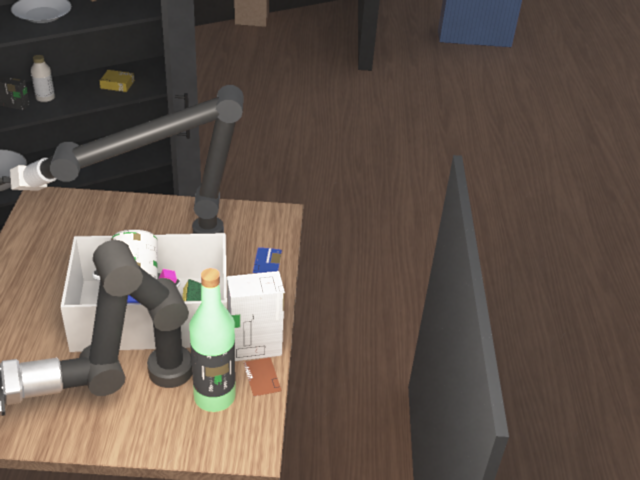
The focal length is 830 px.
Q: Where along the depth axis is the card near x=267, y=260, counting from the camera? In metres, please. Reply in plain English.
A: The camera depth at the card near x=267, y=260 is 1.81 metres.
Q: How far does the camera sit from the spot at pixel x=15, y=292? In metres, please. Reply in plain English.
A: The z-distance from the camera to the spot at pixel x=15, y=292 is 1.69 metres.
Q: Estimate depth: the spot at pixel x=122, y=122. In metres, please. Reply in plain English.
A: The z-distance from the camera to the spot at pixel x=122, y=122 is 2.84 metres.
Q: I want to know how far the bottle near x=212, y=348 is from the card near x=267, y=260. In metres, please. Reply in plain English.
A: The segment joining the bottle near x=212, y=348 and the card near x=267, y=260 has a length of 0.45 metres.
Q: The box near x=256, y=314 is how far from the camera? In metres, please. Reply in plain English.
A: In this image, the depth of the box near x=256, y=314 is roughly 1.52 metres.
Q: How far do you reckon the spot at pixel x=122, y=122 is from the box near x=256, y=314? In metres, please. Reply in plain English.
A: The actual distance between the spot at pixel x=122, y=122 and the box near x=256, y=314 is close to 1.53 metres.
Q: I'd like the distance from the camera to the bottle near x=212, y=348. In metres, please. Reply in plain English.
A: The distance between the lens and the bottle near x=212, y=348 is 1.38 metres.
